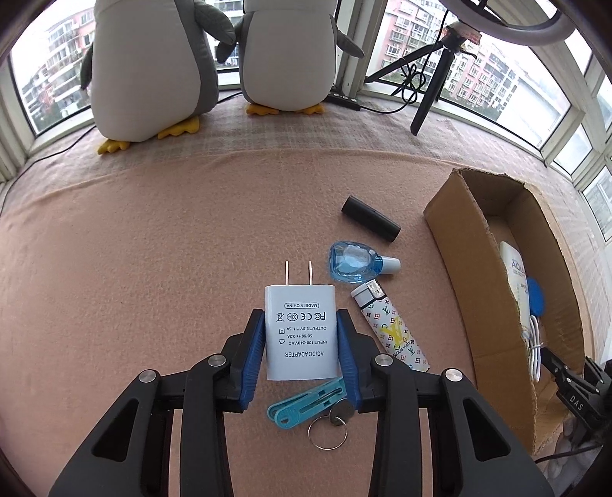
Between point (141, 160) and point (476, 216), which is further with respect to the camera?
point (141, 160)

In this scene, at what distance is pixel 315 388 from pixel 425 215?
18.2 cm

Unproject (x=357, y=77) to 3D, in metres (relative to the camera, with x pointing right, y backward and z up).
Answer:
(0.081, -0.293, 0.265)

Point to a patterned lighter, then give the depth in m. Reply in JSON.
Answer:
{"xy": [390, 330], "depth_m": 0.146}

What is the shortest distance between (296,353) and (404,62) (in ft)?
1.36

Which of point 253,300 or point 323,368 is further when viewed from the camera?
point 253,300

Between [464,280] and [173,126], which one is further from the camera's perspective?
[173,126]

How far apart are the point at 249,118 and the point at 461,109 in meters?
0.49

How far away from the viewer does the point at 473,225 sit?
0.15 m

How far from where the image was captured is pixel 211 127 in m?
0.25

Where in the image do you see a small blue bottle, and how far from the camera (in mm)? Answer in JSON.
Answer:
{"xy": [352, 266], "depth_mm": 163}

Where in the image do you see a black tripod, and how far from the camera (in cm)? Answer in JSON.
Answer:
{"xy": [432, 83], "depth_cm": 25.0}

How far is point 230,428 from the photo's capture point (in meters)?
0.11

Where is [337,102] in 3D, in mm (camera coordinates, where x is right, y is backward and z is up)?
(49, -308, 221)

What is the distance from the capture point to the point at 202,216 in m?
0.18

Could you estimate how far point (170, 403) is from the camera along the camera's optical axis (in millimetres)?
58

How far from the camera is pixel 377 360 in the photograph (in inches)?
2.94

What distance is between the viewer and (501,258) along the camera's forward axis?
0.403 feet

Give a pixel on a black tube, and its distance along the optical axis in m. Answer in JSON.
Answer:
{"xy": [371, 219], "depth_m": 0.187}

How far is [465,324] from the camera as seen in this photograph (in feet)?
0.53

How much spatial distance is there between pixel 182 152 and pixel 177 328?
0.18m

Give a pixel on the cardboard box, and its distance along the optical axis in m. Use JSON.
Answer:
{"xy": [459, 268], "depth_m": 0.168}
